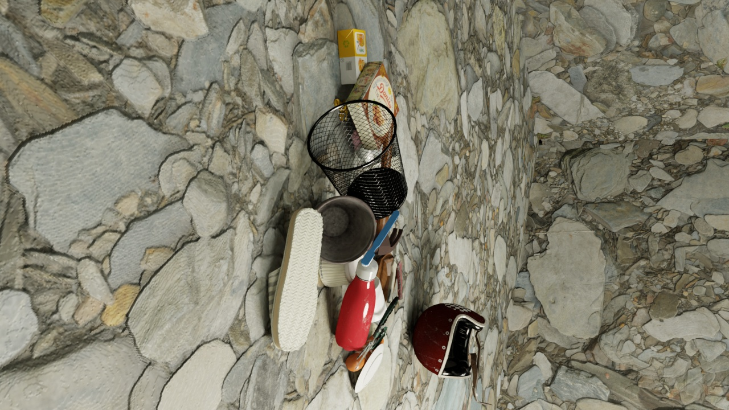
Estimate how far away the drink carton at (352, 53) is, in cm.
117.5
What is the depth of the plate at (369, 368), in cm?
130.2
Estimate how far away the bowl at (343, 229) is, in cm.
108.2
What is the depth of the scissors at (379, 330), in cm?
122.4
